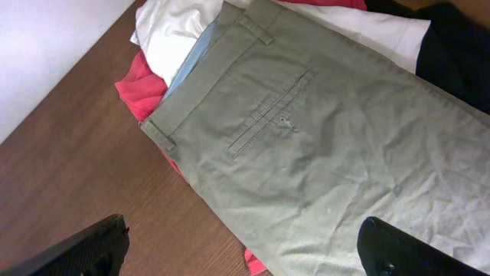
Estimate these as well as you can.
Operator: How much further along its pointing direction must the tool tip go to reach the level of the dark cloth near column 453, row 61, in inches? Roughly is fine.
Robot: 8
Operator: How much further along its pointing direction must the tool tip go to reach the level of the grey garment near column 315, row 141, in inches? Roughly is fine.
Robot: 7
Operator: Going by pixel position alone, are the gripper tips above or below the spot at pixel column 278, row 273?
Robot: above
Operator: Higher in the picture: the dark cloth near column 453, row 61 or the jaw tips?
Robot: the dark cloth near column 453, row 61
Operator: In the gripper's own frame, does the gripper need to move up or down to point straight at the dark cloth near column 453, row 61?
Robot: up
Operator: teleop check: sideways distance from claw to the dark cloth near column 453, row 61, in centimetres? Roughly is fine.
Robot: 23 to the right
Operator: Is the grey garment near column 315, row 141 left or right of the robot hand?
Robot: right
